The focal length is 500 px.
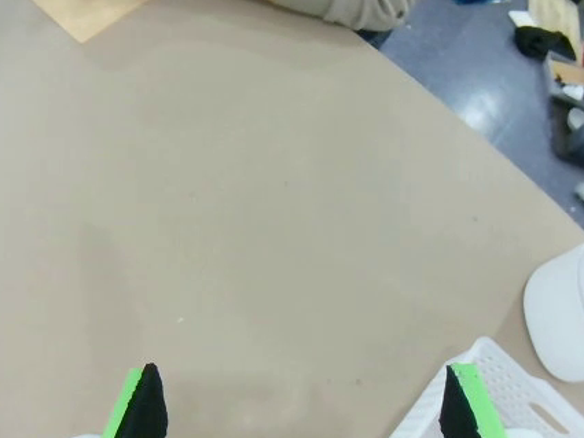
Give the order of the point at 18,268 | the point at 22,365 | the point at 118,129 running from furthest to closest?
the point at 118,129 → the point at 18,268 → the point at 22,365

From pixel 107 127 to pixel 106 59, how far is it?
8.7 cm

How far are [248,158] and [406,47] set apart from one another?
1.475 meters

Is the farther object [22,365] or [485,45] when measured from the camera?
[485,45]

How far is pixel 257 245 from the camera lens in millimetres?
444

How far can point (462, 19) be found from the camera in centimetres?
187.0

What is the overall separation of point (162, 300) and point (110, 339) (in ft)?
0.186

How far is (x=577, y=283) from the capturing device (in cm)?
37.8

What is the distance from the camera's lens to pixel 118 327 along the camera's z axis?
0.397 m

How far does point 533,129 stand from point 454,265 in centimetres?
151.2

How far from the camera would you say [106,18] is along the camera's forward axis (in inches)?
20.13

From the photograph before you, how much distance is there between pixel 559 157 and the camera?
1.694m

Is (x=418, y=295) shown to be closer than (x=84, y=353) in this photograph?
No

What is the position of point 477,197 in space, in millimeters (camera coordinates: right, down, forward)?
(195, -24, 501)

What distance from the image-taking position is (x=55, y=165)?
0.440 m

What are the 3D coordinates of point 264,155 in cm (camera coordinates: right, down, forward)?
(-2.7, -6.1, 47.7)

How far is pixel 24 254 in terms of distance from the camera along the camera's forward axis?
15.93 inches

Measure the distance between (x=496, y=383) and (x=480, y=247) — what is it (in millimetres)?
147

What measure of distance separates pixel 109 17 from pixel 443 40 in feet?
5.196

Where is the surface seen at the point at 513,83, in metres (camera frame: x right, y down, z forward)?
(0.865, -0.543, 1.786)

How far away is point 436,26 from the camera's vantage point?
182.3cm

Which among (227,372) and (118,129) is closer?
(227,372)

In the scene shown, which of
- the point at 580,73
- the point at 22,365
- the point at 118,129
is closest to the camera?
the point at 22,365
